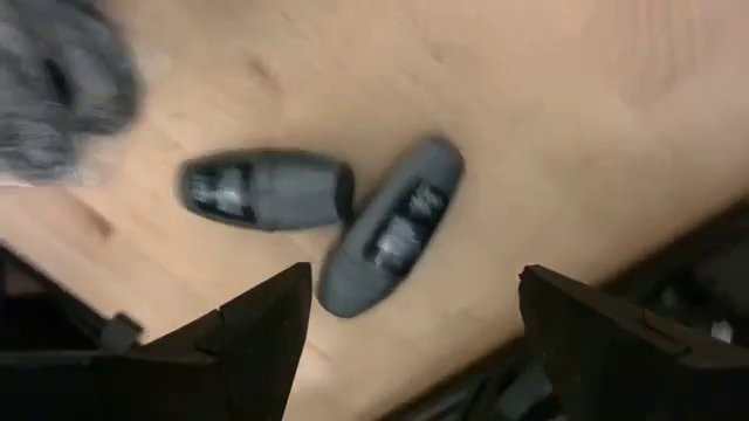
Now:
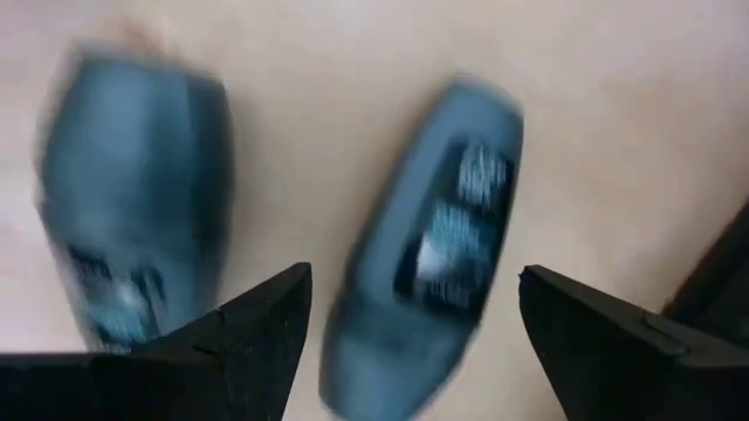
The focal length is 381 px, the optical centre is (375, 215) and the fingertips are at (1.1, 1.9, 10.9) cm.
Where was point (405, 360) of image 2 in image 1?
[360, 284]
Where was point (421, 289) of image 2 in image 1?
[377, 257]
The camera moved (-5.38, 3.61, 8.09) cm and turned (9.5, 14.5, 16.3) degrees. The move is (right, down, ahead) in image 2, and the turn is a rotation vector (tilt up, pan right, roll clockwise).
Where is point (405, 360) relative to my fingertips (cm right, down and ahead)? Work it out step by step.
In image 1: (360, 284)
Lens distortion: small
Corrected for the turn = (360, 284) rotated by (-9.5, -14.5, -16.3) degrees = (290, 371)
Parallax in x = 290 - 405 = -115 px
Pixels from centre = 290 - 375 = -85 px
Depth = (focal length * move right - pixels from centre * move ahead) / parallax = (381 * (-5.38) - (-85) * 8.09) / (-115) = (-2049.78 - (-687.65)) / (-115) = -1362.13 / (-115) = 11.8 cm
Right of the camera = (x - centre x) * depth / focal length = (405 - 375) * 11.8 / 381 = 0.9 cm
Down from the camera = (y - centre y) * depth / focal length = (360 - 215) * 11.8 / 381 = 4.5 cm
Offset = (right, down, depth) - fingertips = (0.9, 4.5, 11.8) - (1.1, 1.9, 10.9) = (-0.2, 2.6, 0.9) cm
Would the fingertips close on that exact spot? no
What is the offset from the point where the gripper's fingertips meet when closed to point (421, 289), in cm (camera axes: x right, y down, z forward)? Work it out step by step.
In image 1: (377, 257)
Lens distortion: small
Corrected for the turn = (377, 257) rotated by (-9.5, -14.5, -16.3) degrees = (300, 336)
Parallax in x = 300 - 421 = -121 px
Pixels from centre = 300 - 375 = -75 px
Depth = (focal length * move right - pixels from centre * move ahead) / parallax = (381 * (-5.38) - (-75) * 8.09) / (-121) = (-2049.78 - (-606.75)) / (-121) = -1443.03 / (-121) = 11.9 cm
Right of the camera = (x - centre x) * depth / focal length = (421 - 375) * 11.9 / 381 = 1.4 cm
Down from the camera = (y - centre y) * depth / focal length = (289 - 215) * 11.9 / 381 = 2.3 cm
Offset = (right, down, depth) - fingertips = (1.4, 2.3, 11.9) - (1.1, 1.9, 10.9) = (0.3, 0.4, 1.0) cm
Would the fingertips close on that exact spot? maybe
